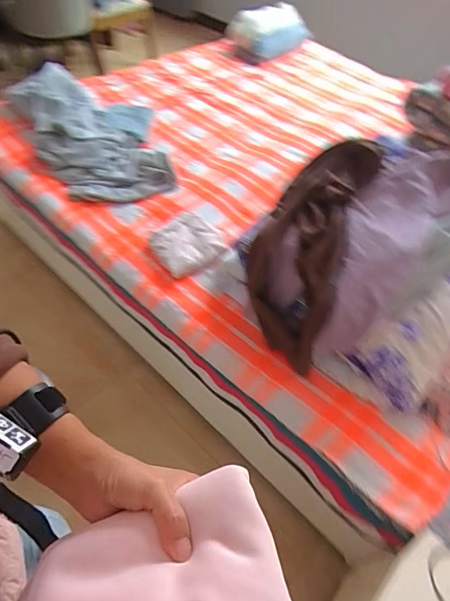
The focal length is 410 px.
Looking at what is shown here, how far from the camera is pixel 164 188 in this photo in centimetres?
137.0

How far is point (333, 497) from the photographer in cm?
94.3

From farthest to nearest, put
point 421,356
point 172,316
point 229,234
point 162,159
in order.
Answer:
point 162,159, point 229,234, point 172,316, point 421,356

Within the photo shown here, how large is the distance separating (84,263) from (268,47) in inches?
58.53

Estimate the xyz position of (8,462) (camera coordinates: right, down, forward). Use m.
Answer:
(-0.154, 0.114, 0.293)

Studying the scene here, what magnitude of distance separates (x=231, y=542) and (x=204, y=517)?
0.030 metres

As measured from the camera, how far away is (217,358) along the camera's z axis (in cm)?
105.8

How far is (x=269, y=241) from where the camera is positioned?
92.7 cm

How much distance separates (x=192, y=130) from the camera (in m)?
1.648

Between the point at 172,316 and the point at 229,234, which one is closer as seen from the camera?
the point at 172,316

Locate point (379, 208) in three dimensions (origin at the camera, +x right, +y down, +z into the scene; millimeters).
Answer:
(376, -223, 1003)

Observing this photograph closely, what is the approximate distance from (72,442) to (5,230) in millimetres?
1770

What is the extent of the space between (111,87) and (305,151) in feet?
2.971

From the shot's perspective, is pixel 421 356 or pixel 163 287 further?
pixel 163 287

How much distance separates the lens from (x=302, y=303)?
0.940 metres

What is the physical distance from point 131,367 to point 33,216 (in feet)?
2.087

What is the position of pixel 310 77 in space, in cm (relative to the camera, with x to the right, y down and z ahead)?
(37.0, -96.8, 178.2)

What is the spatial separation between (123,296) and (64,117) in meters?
0.695

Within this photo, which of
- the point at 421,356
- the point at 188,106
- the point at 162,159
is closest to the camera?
the point at 421,356

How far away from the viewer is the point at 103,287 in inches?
51.77

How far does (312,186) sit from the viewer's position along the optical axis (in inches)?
37.96

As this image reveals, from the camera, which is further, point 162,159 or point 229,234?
point 162,159

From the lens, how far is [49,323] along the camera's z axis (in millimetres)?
1648
